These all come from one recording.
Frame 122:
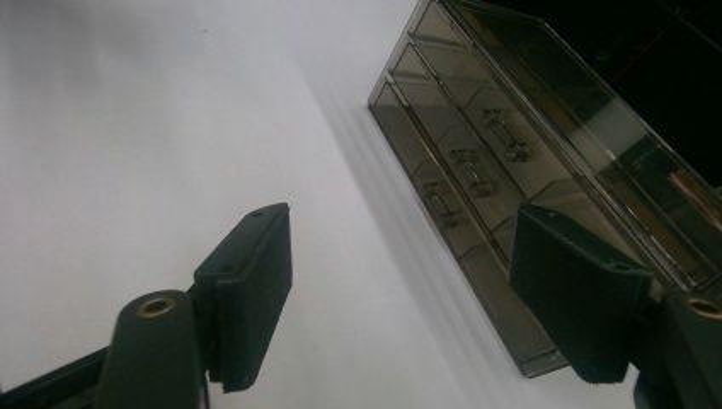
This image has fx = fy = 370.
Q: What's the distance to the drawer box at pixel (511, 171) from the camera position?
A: 208 mm
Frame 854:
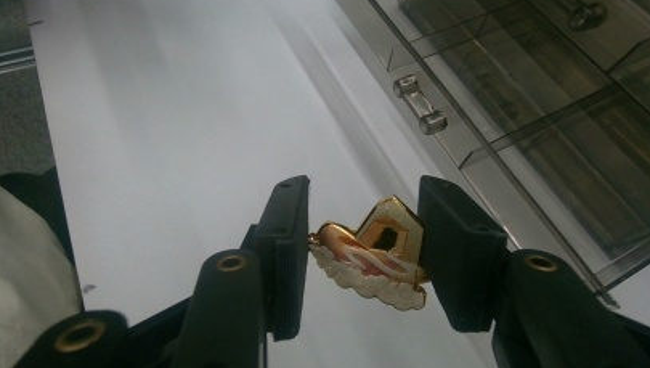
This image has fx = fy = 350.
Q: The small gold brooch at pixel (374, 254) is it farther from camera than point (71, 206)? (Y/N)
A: N
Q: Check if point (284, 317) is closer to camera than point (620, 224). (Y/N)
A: Y
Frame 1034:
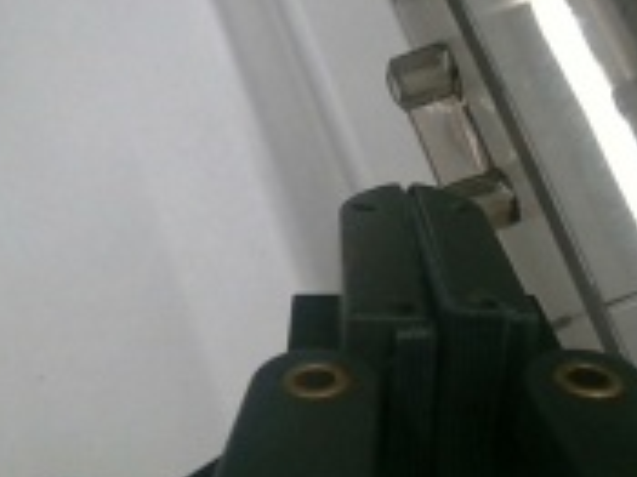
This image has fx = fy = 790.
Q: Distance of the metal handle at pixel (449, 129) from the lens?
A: 135 mm
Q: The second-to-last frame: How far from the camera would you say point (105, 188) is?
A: 190 mm
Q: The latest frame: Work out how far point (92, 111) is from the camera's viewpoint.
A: 181 mm
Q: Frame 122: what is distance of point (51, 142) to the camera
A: 189 mm
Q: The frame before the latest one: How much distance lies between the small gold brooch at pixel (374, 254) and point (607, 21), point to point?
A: 161 mm
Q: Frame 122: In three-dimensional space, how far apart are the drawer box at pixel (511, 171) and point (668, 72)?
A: 1523 mm
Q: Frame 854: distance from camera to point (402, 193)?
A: 205 mm
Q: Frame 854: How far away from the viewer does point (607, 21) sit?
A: 154 mm
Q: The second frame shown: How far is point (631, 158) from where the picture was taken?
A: 166 mm
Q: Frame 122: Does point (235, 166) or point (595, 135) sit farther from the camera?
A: Point (595, 135)
